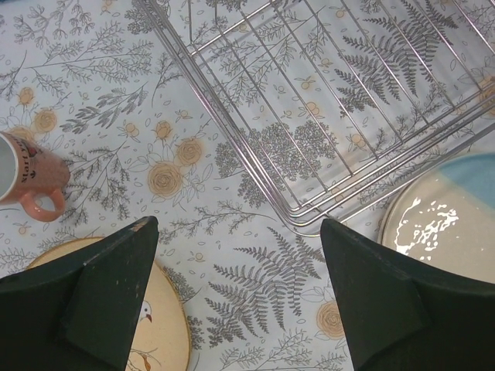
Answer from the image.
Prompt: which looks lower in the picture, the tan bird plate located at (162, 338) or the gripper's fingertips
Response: The tan bird plate located at (162, 338) is lower in the picture.

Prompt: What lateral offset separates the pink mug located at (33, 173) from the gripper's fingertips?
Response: Estimate: 19.1 centimeters to the left.

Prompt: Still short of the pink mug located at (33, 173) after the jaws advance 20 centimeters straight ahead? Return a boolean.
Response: false

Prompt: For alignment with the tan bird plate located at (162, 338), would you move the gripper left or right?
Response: That's left.

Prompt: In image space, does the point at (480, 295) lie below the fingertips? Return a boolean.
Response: True.

